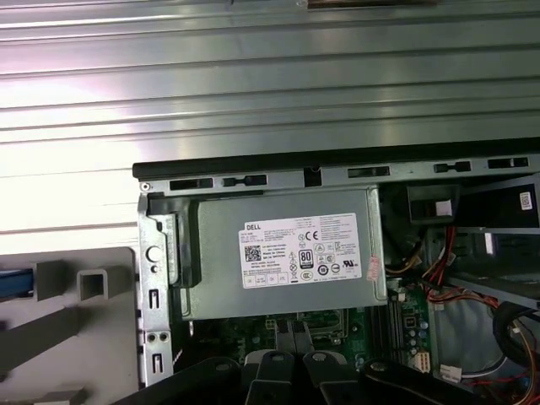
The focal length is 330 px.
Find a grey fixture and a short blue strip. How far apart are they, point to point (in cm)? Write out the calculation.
Grey fixture: pixel (79, 291), depth: about 32.0 cm
Short blue strip: pixel (14, 283), depth: about 30.3 cm
Gap across the image: about 5.2 cm
Depth gap = 32.0 - 30.3 = 1.7 cm
Straight-line distance = sqrt(gap across the image^2 + depth gap^2) = sqrt(5.2^2 + 1.7^2) = 5.5 cm
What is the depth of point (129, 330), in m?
0.359
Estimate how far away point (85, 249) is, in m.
0.365
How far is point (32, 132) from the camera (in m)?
0.376
